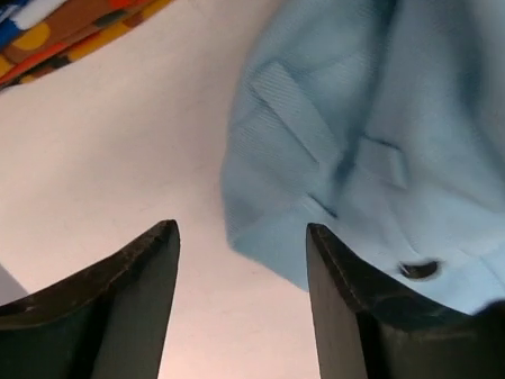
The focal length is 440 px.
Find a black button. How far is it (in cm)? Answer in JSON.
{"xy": [412, 270], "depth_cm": 18.7}
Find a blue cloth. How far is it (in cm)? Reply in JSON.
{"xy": [402, 128], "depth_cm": 15.8}
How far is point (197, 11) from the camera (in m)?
0.187
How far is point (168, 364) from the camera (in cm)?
31.5
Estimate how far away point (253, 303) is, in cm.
26.6
